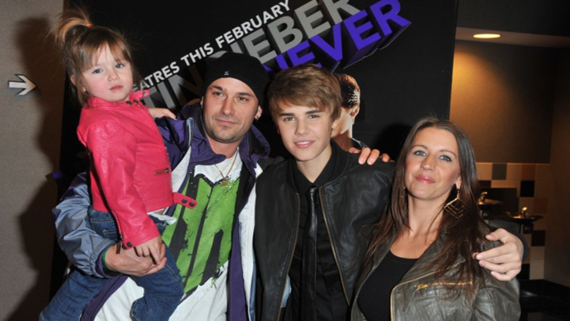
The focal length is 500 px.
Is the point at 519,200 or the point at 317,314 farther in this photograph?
the point at 519,200

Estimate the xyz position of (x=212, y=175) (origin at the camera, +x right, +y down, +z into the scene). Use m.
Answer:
(-0.35, 0.07, 2.40)

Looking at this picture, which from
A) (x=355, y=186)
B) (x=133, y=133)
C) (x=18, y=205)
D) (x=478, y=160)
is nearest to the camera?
(x=133, y=133)

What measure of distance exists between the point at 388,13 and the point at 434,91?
27.6 inches

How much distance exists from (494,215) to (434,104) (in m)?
2.44

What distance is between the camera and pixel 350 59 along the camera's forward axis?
366 cm

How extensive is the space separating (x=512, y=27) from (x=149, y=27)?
3.31 m

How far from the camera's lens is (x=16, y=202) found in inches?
134

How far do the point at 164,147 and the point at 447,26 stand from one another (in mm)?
2701

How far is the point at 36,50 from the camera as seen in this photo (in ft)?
11.1

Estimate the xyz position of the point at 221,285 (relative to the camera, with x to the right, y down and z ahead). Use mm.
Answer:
(-309, 606, 2416)

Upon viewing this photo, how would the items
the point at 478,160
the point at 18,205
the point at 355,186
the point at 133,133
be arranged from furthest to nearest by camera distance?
the point at 478,160 → the point at 18,205 → the point at 355,186 → the point at 133,133

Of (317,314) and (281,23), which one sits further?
(281,23)

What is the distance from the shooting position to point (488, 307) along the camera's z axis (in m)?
1.72

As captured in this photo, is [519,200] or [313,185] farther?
[519,200]

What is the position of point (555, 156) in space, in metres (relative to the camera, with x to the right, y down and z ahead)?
(3.24, -0.05, 5.94)

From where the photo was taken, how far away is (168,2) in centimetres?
337

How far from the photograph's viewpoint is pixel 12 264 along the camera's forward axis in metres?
3.44

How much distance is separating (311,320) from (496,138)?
4.45 m

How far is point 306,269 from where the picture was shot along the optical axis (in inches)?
84.9

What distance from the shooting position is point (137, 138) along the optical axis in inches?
76.6

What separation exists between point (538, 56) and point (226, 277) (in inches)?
200

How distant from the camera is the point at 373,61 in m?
3.76
